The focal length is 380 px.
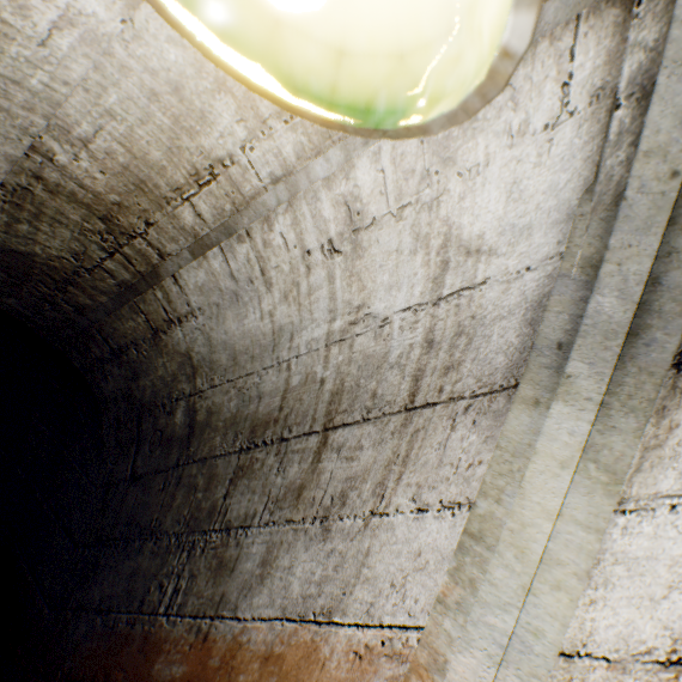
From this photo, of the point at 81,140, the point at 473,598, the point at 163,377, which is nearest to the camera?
the point at 473,598

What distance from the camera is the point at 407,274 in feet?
3.51

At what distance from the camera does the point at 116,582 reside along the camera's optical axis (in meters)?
1.75

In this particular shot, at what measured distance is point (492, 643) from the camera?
0.82 metres

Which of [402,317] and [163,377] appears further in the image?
[163,377]

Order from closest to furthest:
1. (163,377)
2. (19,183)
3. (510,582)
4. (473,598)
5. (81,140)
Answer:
1. (510,582)
2. (473,598)
3. (81,140)
4. (19,183)
5. (163,377)

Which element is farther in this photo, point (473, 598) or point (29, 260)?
point (29, 260)

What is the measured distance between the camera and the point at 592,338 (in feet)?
2.69

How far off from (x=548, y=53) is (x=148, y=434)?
6.32 ft

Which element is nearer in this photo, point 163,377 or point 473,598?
point 473,598

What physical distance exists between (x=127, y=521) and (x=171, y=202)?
59.4 inches

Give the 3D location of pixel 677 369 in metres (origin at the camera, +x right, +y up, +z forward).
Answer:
(0.71, -0.06, 0.78)

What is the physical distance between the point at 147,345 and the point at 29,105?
0.90m

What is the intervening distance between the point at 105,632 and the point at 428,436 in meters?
1.74

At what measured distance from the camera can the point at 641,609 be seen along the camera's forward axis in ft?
2.41

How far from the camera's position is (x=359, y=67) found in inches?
21.7

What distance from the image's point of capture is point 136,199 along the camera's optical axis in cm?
110

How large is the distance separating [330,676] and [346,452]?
608mm

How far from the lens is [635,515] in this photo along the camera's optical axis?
30.5 inches

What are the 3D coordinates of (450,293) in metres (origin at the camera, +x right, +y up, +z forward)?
(0.30, 0.13, 1.03)

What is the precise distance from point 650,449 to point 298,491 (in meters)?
0.98

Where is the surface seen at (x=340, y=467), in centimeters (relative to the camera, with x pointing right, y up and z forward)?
(0, -40, 121)

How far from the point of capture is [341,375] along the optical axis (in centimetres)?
124
